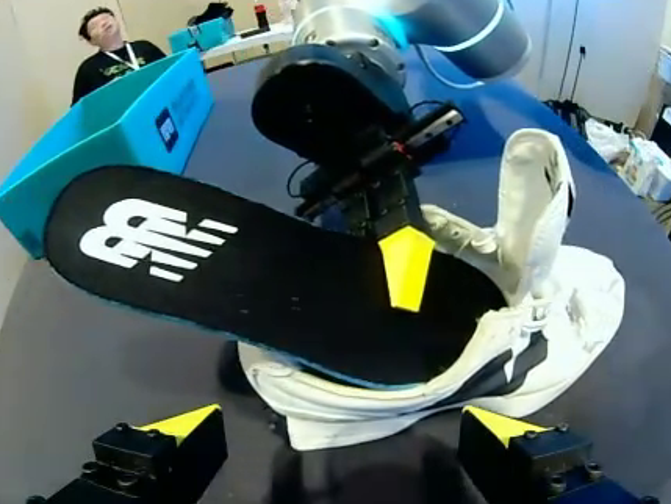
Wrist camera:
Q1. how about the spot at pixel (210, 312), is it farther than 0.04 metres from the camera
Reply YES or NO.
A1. YES.

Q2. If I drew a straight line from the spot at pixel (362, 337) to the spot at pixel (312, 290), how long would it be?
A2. Roughly 0.029 metres in a straight line.

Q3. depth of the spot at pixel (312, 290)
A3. Roughly 0.132 metres.

